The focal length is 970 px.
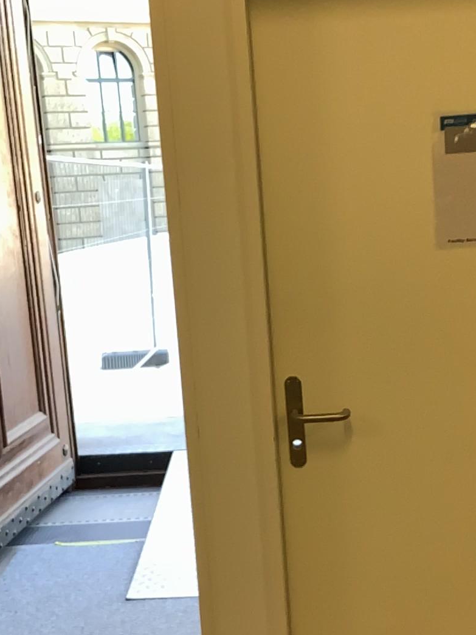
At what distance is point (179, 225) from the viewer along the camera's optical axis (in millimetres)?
2088

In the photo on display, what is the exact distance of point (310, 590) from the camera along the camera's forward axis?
2.29m

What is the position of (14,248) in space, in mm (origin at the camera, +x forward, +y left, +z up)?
(4533, 1022, 315)

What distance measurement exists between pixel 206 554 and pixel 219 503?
12 centimetres

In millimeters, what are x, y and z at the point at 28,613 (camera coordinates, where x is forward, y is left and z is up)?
(3616, 778, -1099)

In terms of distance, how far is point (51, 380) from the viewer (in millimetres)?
4759

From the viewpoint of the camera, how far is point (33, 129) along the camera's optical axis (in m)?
4.62

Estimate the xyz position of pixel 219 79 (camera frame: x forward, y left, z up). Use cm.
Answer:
(205, 4, 49)

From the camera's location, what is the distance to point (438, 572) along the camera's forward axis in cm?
227

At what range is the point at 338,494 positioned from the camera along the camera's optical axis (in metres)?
2.26

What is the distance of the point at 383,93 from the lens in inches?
83.8

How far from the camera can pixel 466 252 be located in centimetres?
216

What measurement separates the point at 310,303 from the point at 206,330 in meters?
0.25

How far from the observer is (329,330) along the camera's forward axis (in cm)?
220
